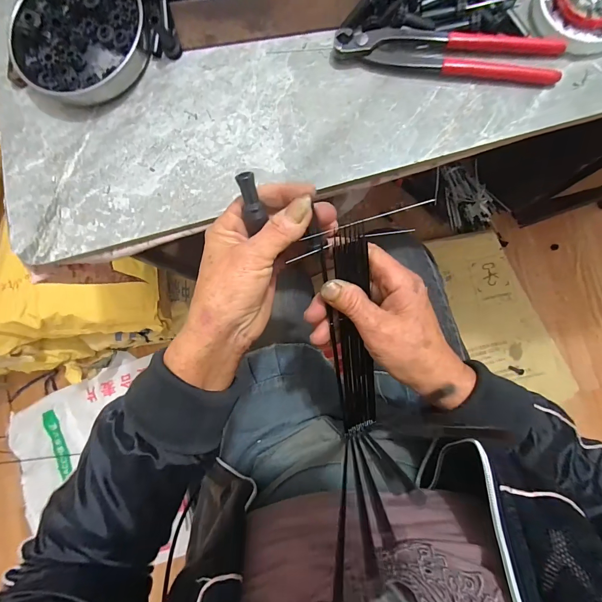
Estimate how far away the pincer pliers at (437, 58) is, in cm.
29.4
